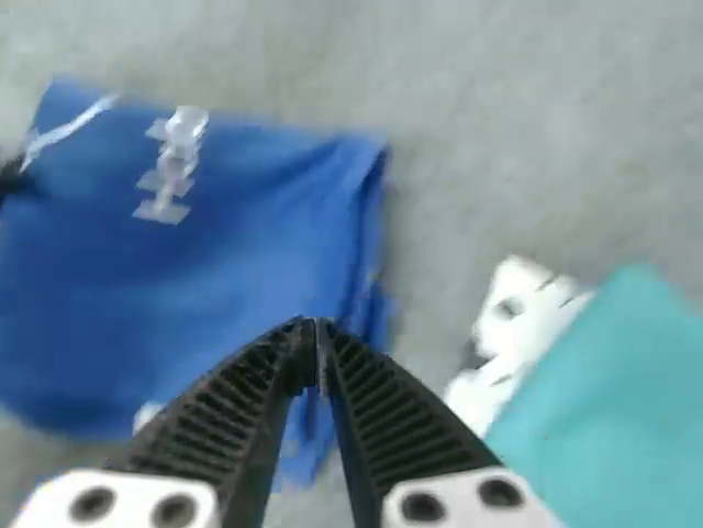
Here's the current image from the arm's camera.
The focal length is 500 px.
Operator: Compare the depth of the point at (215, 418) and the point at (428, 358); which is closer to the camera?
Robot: the point at (215, 418)
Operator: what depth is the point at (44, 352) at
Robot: roughly 22.4cm
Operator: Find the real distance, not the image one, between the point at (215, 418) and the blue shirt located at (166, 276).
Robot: roughly 14.8cm
